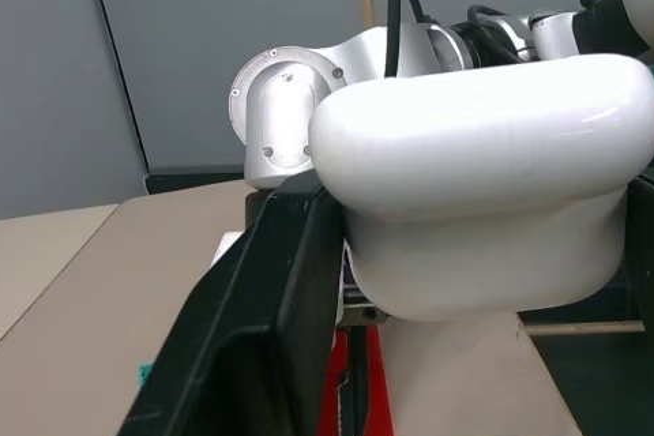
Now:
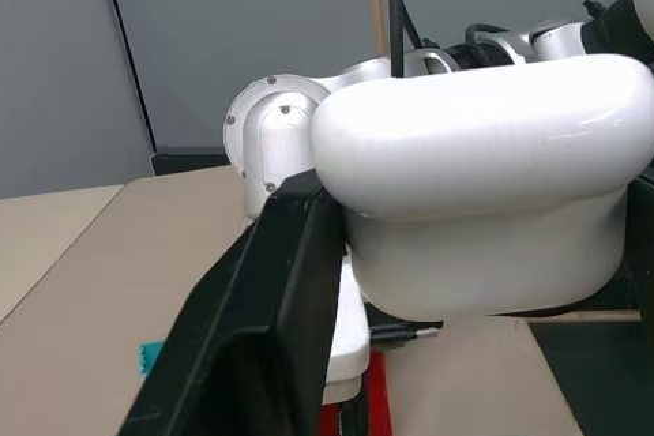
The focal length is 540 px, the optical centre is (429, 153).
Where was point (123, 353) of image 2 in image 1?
[119, 373]
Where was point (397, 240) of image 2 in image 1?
moved
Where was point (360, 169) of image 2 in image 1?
moved
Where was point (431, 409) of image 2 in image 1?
[433, 421]
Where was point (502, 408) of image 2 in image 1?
[505, 418]
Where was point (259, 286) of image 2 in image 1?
on the gripper
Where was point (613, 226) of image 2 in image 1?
on the gripper
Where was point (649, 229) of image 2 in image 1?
on the gripper
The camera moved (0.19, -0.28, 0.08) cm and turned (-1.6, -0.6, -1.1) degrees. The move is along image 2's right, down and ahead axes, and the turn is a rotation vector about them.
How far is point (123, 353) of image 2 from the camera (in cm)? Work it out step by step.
Same point in image 1: (119, 373)
Lens distortion: small
With the camera's turn undone = (119, 373) rotated by (1.6, 0.6, 1.1) degrees = (126, 349)
Shift in y = 349 - 353 = -4 px, too small to triangulate
Depth by eye ≈ 35.3 cm
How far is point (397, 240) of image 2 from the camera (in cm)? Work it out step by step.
Same point in image 1: it moved, so can't triangulate
Depth by eye ≈ 8.9 cm
